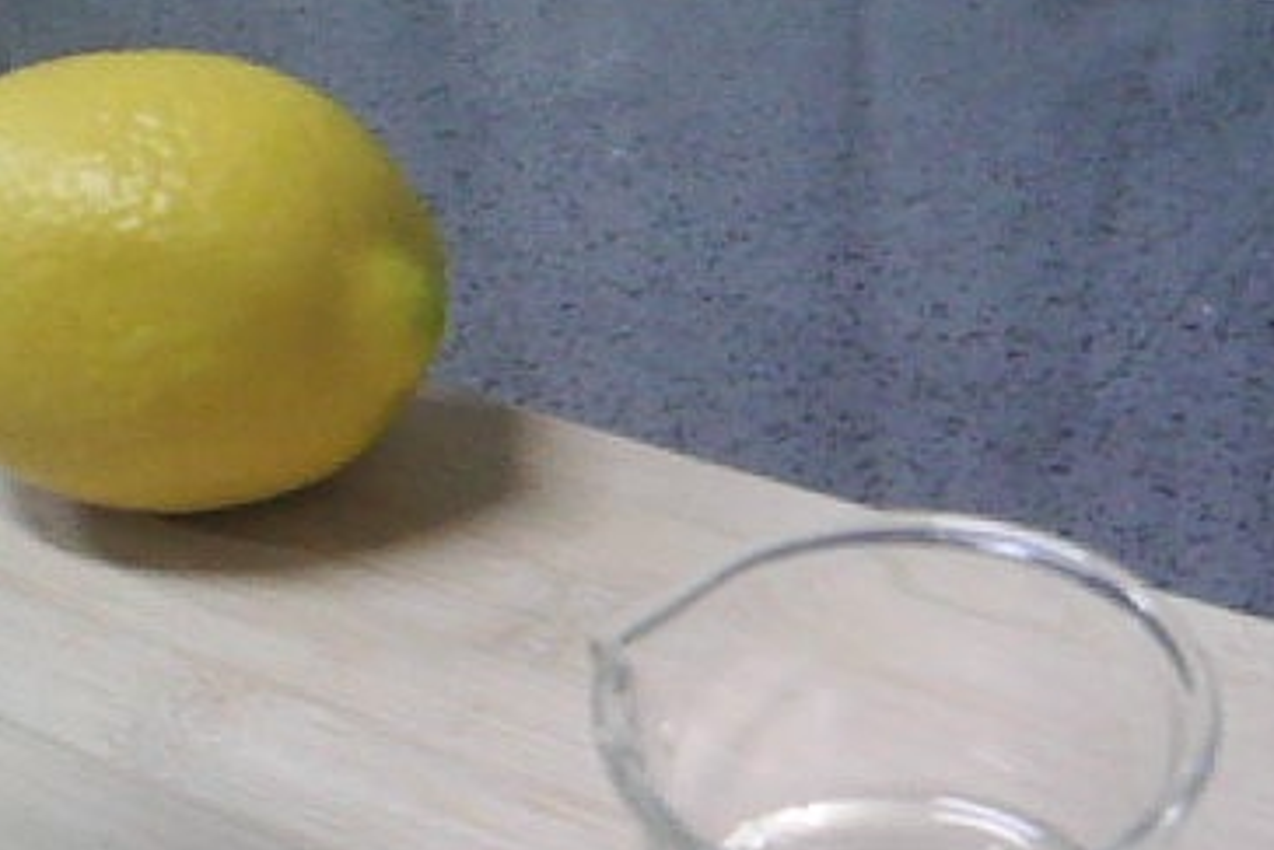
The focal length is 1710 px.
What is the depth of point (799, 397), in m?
0.331
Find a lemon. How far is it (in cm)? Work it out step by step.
Pixel: (148, 271)
Edge pixels: (150, 50), (150, 508)
Size in pixels = 508 - 50 = 458 px
Actual size: about 6.3 cm
Depth = focal length * actual size / size in pixels = 1710 * 6.3 / 458 = 23.5 cm
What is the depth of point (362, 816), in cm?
21.3
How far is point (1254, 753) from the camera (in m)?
0.219
